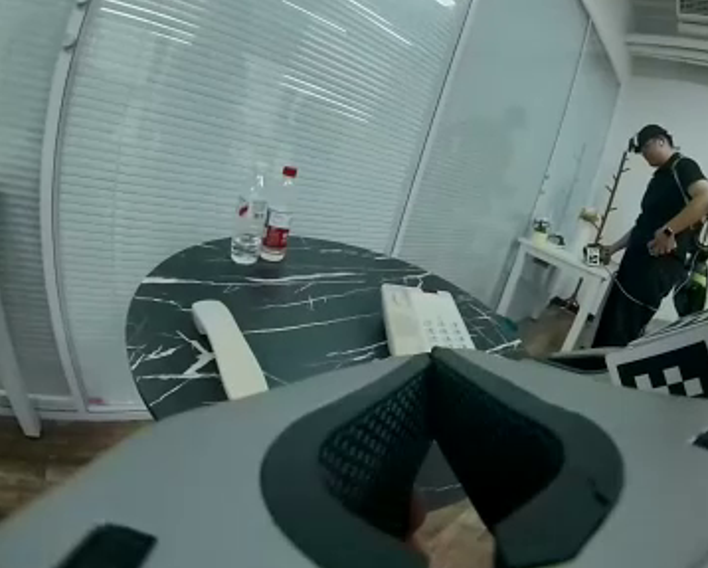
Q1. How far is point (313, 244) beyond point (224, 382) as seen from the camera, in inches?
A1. 21.6 in

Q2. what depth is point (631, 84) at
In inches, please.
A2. 60.4 in

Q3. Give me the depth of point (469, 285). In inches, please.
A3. 63.1 in

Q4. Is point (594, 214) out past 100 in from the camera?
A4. No

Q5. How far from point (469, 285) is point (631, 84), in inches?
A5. 101.4 in

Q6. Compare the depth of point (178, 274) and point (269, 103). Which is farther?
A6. Point (269, 103)

